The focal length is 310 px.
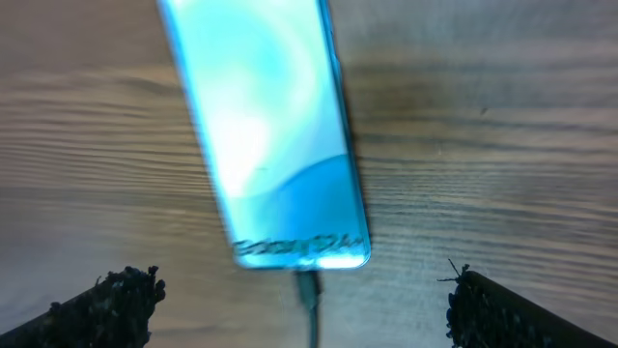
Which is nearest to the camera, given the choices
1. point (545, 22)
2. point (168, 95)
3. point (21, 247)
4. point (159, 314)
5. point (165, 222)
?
point (545, 22)

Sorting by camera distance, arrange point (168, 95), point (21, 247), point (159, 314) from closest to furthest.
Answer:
point (168, 95), point (159, 314), point (21, 247)

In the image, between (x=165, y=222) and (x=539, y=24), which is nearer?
(x=539, y=24)

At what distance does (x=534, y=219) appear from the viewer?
0.461 ft

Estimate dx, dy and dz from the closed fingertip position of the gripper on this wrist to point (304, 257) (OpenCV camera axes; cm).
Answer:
(-0.1, 1.1, 7.4)

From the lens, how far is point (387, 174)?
0.504 feet

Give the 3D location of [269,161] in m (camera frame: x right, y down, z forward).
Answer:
(-0.019, -0.006, 0.160)

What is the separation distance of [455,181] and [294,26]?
101mm

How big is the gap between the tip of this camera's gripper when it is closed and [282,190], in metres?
0.073

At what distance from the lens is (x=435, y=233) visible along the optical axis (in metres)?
0.155

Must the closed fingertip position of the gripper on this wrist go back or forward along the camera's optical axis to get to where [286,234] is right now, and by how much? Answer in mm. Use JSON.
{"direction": "forward", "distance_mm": 73}

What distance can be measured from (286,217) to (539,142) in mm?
120

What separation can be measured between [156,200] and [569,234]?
22.0 centimetres

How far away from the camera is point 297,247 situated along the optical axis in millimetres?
168

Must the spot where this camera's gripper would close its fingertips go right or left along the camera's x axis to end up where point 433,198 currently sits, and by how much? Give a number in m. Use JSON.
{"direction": "right", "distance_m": 0.061}

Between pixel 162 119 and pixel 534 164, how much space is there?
19.0 centimetres

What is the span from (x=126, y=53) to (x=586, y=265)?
255 mm

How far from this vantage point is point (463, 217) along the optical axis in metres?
0.149

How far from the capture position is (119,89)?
184mm

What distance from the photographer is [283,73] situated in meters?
0.145

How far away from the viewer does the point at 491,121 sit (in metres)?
0.135

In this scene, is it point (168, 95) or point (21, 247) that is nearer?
point (168, 95)

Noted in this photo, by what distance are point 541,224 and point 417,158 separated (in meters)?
0.062

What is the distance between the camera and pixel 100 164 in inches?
8.00

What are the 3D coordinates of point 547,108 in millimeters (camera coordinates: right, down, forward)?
(100, -26, 128)

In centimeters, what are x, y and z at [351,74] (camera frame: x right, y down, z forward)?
(2.1, -4.6, 14.6)

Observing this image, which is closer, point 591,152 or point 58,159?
point 591,152
